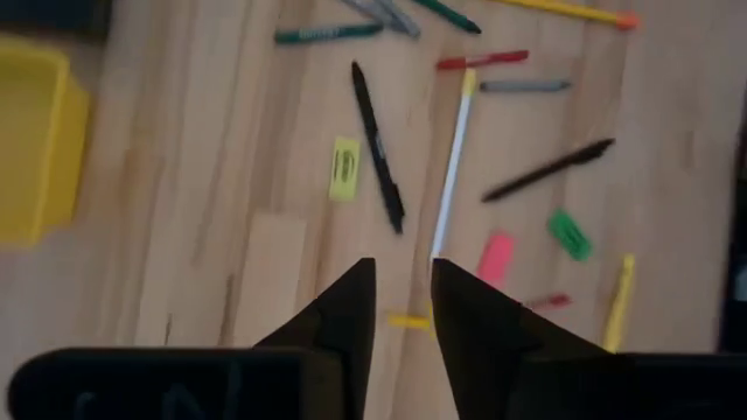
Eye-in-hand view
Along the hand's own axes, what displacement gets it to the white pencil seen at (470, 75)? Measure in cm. Travel 7.1cm to the right, 5.7cm up and 25.0cm forward.
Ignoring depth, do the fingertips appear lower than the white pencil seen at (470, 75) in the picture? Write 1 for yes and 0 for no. 1.
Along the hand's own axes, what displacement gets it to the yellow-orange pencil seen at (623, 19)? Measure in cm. Travel 22.4cm to the right, 10.8cm up and 30.1cm forward.
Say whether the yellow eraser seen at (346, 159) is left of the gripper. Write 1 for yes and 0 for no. 1
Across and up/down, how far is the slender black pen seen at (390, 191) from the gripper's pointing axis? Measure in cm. The in-plane displacement from the gripper axis to the slender black pen seen at (390, 191) amounts to 0.1cm to the right and 3.4cm down.
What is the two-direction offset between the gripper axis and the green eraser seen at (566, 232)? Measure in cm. The in-plane displacement from the gripper axis to the green eraser seen at (566, 232) amounts to 16.4cm to the right and 7.9cm down.
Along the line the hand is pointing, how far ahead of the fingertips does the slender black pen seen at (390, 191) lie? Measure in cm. About 20.0cm.
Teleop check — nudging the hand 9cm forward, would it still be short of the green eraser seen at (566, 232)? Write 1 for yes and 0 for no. 1
